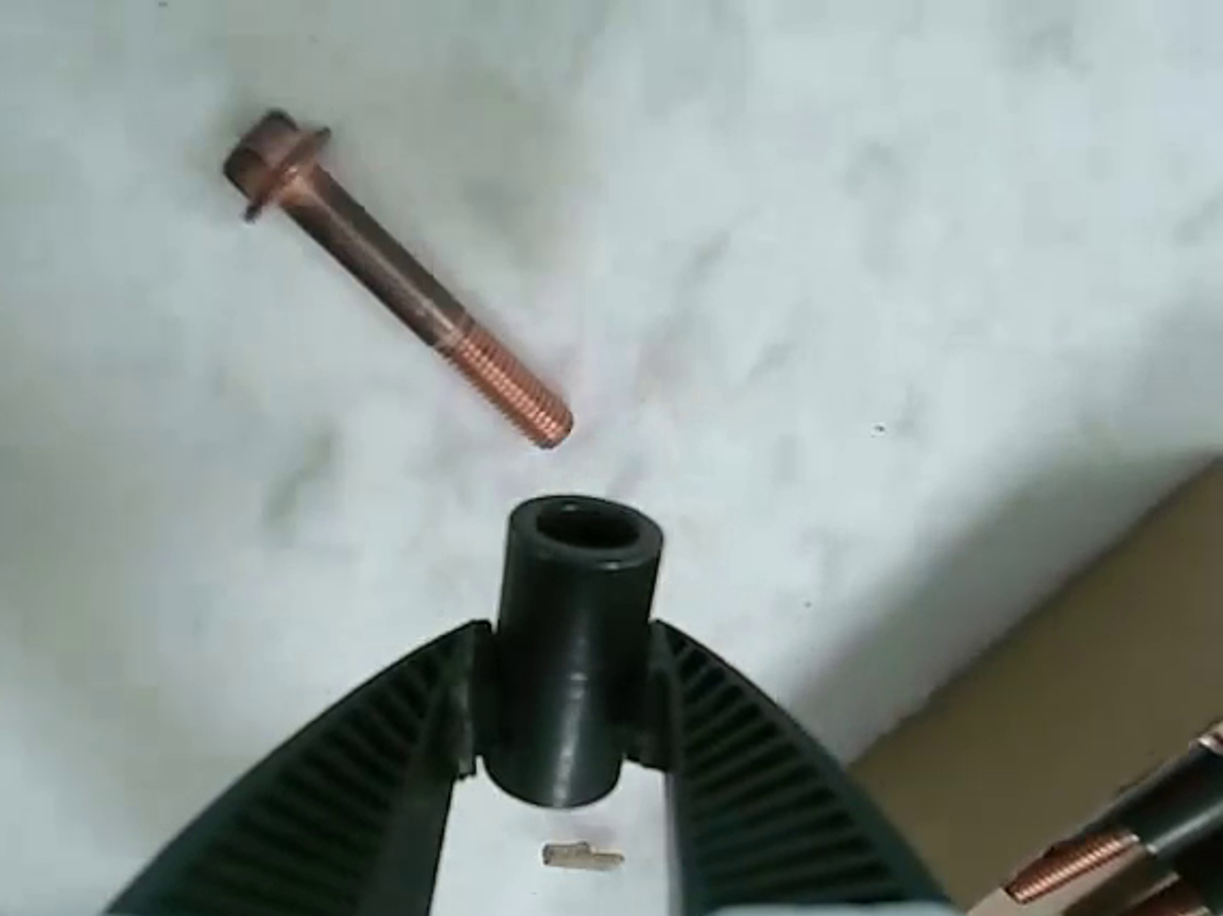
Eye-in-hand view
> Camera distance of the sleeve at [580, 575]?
12 centimetres
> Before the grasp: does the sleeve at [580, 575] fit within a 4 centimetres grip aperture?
Yes
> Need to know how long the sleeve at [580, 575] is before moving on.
4 centimetres
